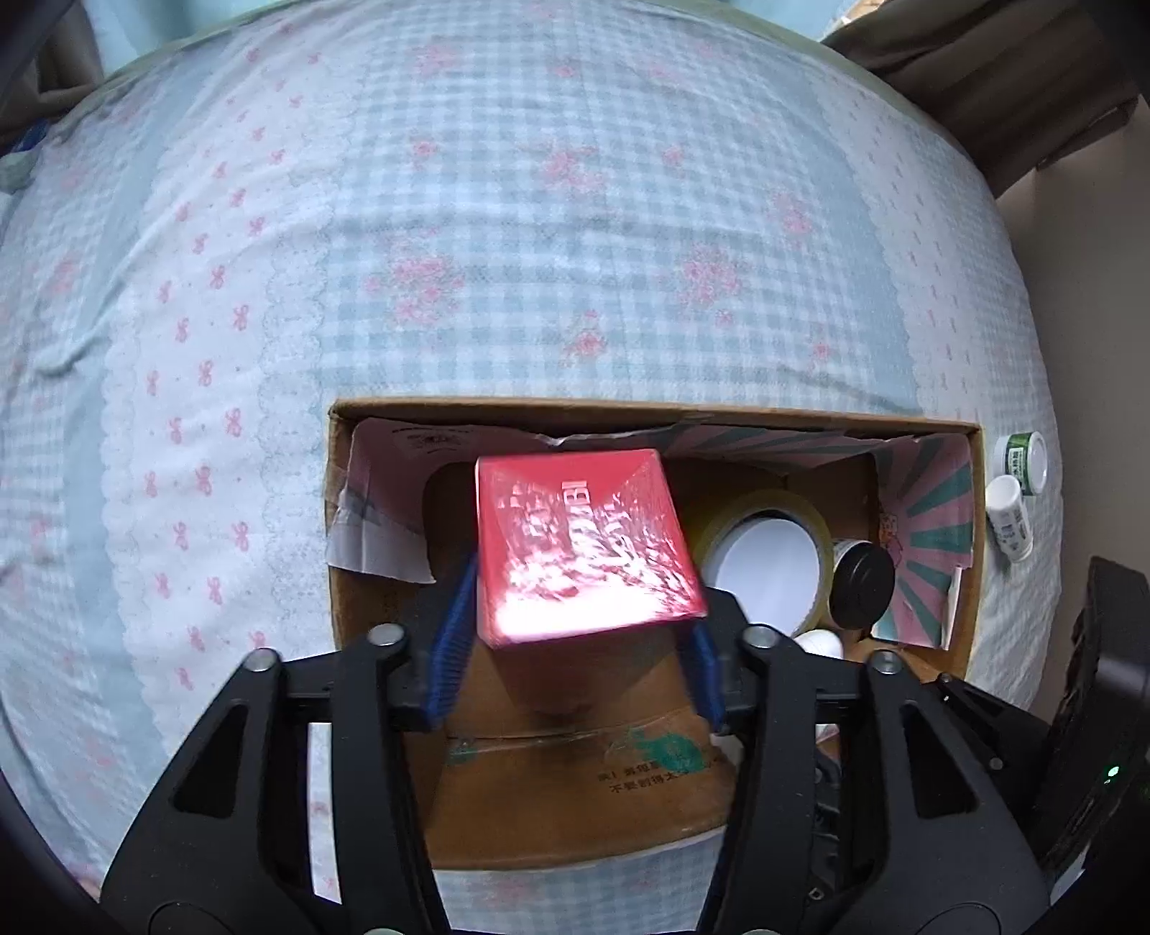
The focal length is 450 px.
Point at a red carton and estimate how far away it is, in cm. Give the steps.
Location: (583, 547)
Edges: (478, 555), (679, 526)
Apparent size = √((679 − 478)² + (555 − 526)²) = 203 px
True size ≈ 4.2 cm
Distance = focal length × true size / apparent size = 450 × 4.2 / 203 = 9.3 cm
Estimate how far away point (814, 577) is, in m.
0.205
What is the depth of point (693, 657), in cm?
8.0
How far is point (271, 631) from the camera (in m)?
0.178
